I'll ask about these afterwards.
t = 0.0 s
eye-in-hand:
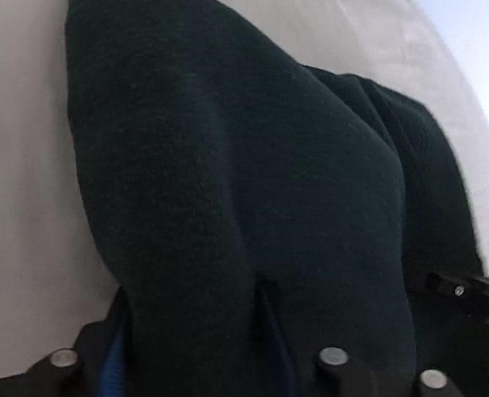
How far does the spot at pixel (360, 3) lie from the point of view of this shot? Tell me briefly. The camera is 34.2 centimetres from the spot at pixel (360, 3).
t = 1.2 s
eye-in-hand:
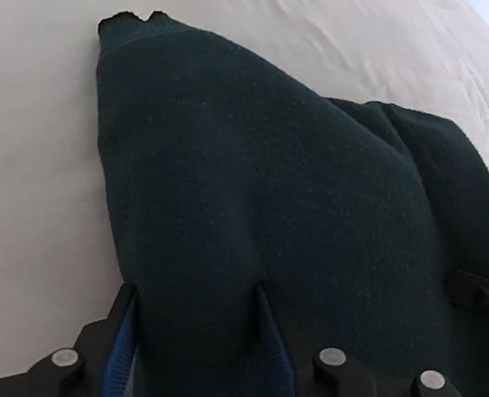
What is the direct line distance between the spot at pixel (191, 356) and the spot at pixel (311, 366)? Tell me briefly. My estimate is 4.7 centimetres.
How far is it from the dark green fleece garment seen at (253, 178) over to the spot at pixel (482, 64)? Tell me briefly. Somewhere around 49.4 centimetres.
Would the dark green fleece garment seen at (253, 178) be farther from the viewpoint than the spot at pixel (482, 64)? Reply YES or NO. NO.
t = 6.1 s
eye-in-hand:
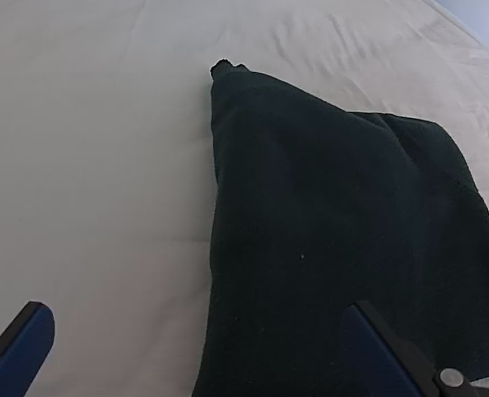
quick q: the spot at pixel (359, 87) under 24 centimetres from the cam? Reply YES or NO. NO.
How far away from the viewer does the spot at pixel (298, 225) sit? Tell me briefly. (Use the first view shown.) It's 14.1 centimetres away.
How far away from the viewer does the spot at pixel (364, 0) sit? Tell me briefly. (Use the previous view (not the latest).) 35.1 centimetres from the camera.
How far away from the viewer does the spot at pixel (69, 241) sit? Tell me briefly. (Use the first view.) Roughly 12.7 centimetres from the viewpoint.
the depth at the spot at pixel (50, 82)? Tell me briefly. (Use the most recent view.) The depth is 31.3 centimetres.
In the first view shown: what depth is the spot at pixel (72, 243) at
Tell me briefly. Roughly 12.8 centimetres from the viewpoint.
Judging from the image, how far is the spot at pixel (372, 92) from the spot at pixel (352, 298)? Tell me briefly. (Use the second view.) Around 18.8 centimetres, point to point.
